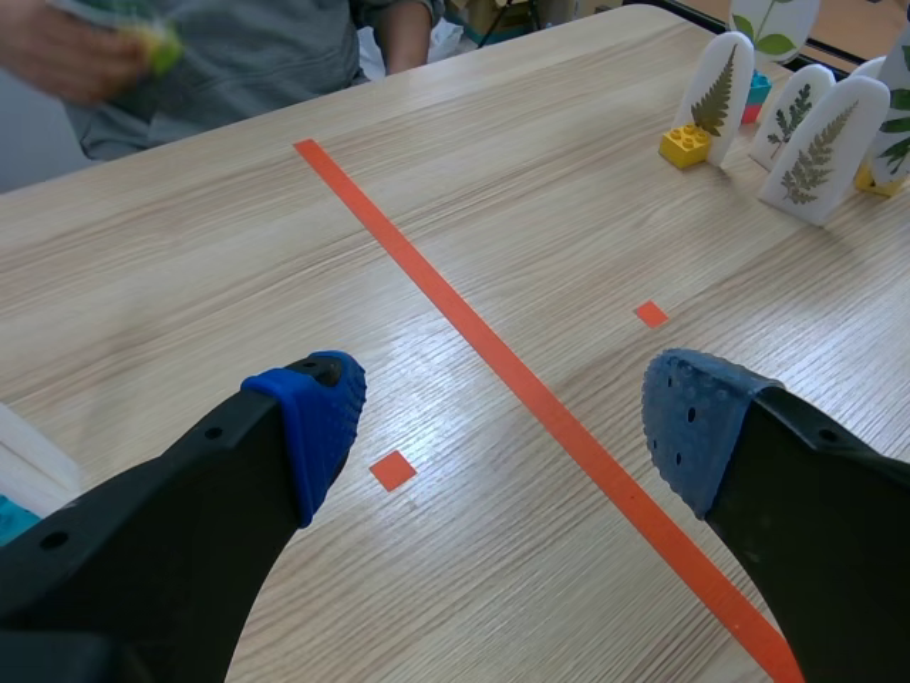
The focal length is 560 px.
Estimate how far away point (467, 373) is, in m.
0.370
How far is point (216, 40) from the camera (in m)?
0.617
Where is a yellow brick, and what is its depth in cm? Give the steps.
Pixel: (684, 145)
Endpoints: (679, 128), (691, 165)
Size in the image = √((691 − 679)² + (165 − 128)²) = 39 px
Physical size ≈ 3.6 cm
Depth = focal length × physical size / size in the image = 560 × 3.6 / 39 = 51.7 cm
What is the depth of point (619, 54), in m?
0.655
